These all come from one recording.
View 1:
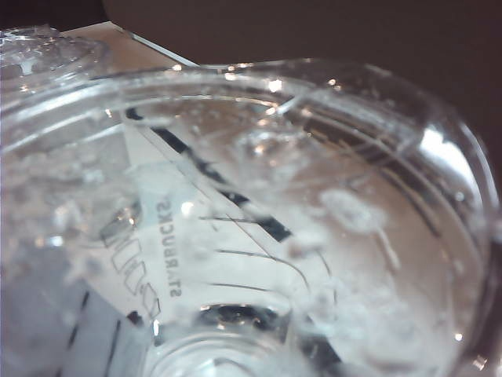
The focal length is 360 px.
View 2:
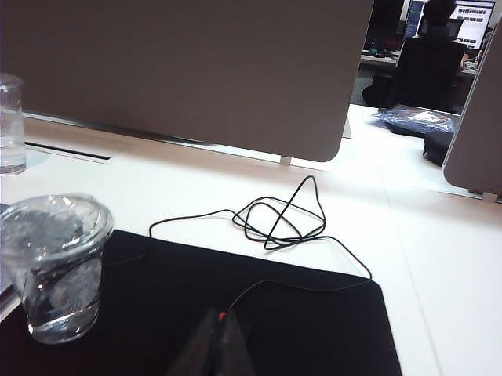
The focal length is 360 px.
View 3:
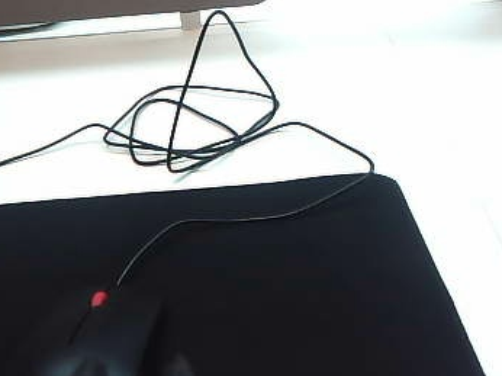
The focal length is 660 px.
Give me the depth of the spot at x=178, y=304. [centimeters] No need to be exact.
34 cm

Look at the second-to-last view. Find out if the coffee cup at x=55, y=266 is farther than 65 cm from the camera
No

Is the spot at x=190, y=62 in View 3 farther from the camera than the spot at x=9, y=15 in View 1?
No

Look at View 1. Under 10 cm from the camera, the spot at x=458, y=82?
No

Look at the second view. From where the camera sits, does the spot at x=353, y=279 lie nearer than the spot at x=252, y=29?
Yes

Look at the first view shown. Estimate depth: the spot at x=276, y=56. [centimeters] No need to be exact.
41 cm

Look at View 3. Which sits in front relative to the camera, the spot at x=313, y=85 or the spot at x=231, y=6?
The spot at x=313, y=85

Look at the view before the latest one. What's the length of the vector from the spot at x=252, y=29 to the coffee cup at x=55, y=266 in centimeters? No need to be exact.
53 cm

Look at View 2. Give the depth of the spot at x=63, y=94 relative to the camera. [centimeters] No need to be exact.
78 cm

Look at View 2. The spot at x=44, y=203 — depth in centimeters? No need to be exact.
31 cm

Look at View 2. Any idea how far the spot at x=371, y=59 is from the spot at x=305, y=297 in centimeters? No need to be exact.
370 cm

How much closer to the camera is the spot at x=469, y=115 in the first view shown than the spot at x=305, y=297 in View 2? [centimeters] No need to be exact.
14 cm

